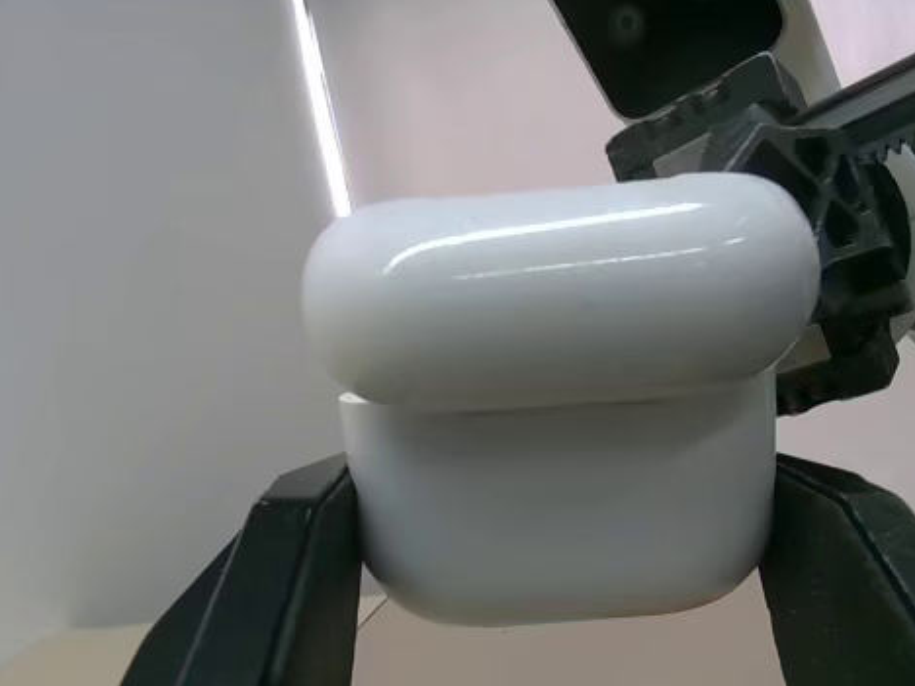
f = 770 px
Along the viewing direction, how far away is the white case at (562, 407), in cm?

about 8.1cm

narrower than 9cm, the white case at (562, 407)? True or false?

true

